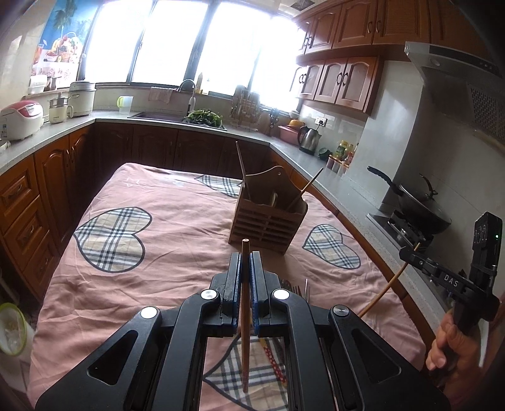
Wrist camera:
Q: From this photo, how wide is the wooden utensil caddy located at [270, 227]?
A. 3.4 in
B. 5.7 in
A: B
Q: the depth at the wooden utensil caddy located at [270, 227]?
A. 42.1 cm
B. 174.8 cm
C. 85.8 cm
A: A
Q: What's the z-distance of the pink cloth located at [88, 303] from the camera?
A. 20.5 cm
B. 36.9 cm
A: A
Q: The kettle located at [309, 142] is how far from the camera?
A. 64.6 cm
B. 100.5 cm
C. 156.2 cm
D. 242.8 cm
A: C
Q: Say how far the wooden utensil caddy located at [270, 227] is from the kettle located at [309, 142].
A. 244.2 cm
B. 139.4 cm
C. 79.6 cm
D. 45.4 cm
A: B
